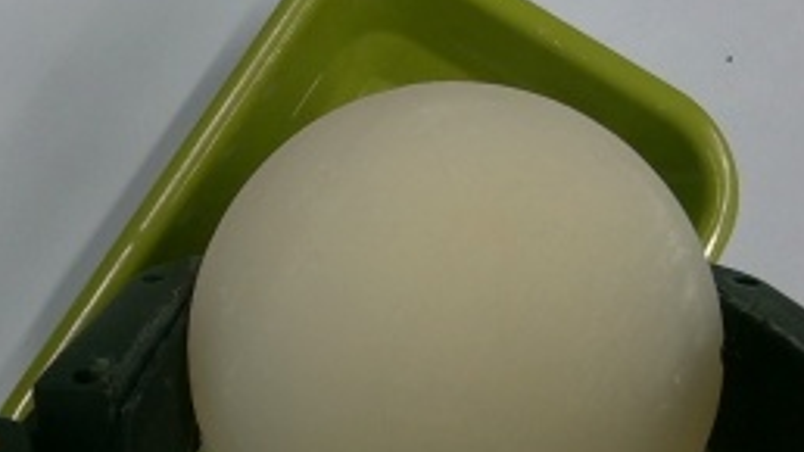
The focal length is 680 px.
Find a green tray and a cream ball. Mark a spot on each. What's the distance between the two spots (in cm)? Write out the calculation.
Green tray: at (391, 17), depth ≈ 14.1 cm
Cream ball: at (456, 331), depth ≈ 7.3 cm
Offset across the image ≈ 5.9 cm
Depth offset = 14.1 - 7.3 = 6.8 cm
Distance = sqrt(offset across the image^2 + depth offset^2) = sqrt(5.9^2 + 6.8^2) = 9.0 cm
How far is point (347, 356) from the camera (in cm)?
7.4
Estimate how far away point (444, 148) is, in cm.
7.6
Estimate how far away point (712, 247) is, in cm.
12.4
